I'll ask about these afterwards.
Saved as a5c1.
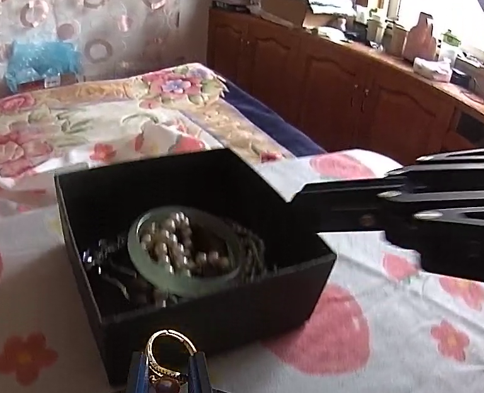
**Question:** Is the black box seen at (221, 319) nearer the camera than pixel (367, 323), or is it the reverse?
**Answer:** The black box seen at (221, 319).

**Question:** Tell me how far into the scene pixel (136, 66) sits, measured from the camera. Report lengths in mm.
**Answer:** Around 2034mm.

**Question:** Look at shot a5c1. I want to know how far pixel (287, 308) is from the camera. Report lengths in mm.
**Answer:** Around 206mm.

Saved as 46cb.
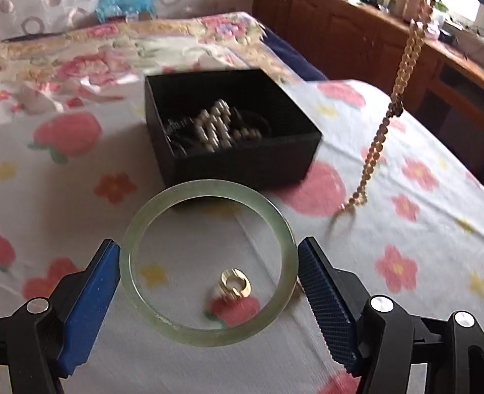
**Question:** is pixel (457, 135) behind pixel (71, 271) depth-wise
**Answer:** Yes.

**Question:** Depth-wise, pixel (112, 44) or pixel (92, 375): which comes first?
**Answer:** Pixel (92, 375).

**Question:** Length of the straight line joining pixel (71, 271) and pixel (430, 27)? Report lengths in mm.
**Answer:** Around 1630mm.

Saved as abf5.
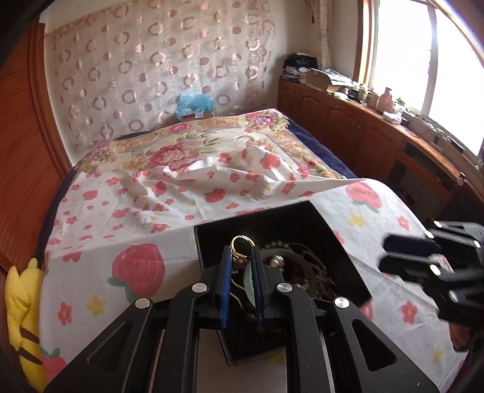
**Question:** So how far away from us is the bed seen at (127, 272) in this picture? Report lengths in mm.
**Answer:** Around 188mm.

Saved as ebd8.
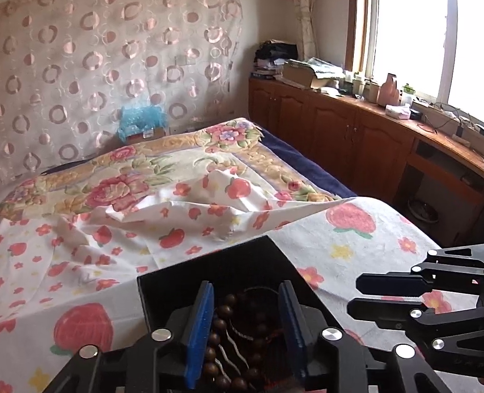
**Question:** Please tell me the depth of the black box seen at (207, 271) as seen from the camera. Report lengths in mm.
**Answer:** Around 214mm.

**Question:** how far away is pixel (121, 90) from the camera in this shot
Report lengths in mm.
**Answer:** Around 1595mm.

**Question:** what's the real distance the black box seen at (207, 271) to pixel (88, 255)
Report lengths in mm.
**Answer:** Around 547mm.

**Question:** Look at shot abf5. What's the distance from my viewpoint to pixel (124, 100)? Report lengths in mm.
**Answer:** Around 1308mm.

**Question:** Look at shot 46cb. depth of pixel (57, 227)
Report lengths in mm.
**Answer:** Around 209mm.

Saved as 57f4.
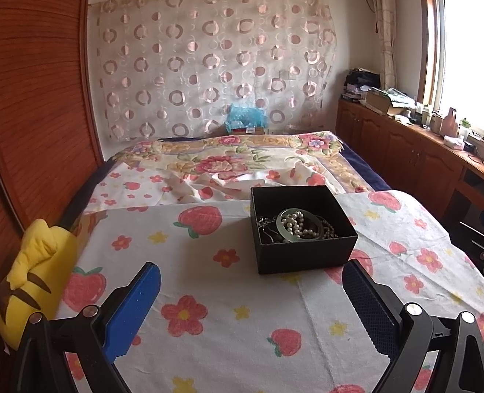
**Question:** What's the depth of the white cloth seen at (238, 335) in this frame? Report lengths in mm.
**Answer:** Around 210mm.

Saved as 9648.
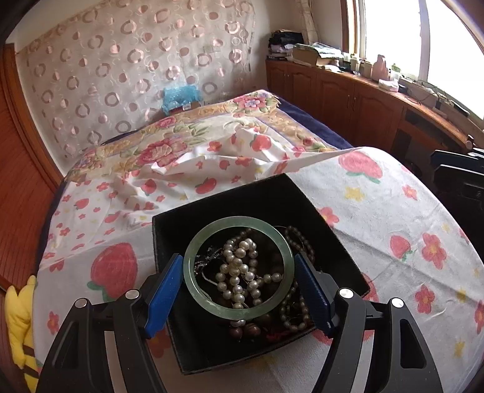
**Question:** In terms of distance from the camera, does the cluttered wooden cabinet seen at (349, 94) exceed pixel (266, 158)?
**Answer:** Yes.

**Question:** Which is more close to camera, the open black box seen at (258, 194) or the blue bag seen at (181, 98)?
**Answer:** The open black box.

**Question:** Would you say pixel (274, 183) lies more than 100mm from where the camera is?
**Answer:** Yes.

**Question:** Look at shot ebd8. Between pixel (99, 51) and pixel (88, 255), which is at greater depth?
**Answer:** Pixel (99, 51).

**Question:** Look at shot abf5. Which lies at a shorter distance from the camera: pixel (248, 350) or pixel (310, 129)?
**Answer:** Pixel (248, 350).

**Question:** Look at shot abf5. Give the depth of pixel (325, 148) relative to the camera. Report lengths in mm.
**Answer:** Around 974mm.

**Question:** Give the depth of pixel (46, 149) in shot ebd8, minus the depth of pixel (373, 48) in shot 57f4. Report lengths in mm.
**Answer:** -253mm.

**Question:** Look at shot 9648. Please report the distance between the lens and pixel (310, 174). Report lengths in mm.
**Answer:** Around 256mm.

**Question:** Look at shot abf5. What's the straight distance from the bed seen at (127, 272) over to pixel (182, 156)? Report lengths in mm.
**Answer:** Around 787mm.

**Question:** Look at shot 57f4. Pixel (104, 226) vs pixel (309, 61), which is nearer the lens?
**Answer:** Pixel (104, 226).

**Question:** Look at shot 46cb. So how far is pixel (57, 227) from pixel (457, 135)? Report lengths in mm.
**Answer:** Around 1854mm.

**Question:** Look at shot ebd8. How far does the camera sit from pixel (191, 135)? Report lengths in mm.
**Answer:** Around 1280mm.

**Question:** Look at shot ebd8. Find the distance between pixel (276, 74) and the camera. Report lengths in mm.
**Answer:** Around 1861mm.

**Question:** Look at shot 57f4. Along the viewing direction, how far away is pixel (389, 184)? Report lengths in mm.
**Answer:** Around 1500mm.

